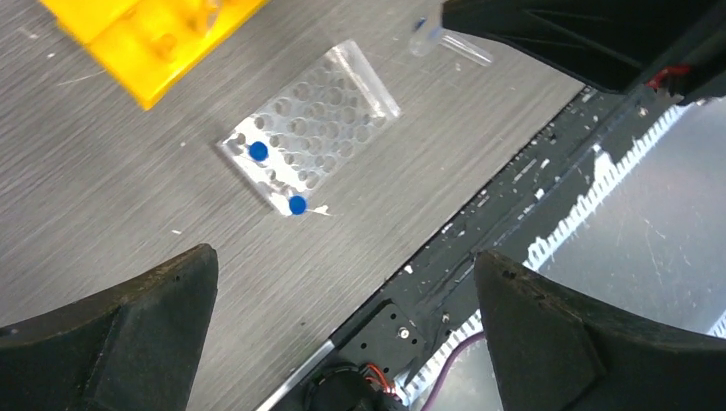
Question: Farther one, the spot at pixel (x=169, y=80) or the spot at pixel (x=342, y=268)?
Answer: The spot at pixel (x=342, y=268).

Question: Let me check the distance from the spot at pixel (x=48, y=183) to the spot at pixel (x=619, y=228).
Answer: 60.4 centimeters.

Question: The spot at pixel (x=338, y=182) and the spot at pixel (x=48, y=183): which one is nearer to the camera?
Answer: The spot at pixel (x=48, y=183).

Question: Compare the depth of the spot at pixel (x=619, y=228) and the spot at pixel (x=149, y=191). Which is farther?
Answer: The spot at pixel (x=619, y=228).

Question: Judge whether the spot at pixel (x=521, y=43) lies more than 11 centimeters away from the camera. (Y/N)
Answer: Y.

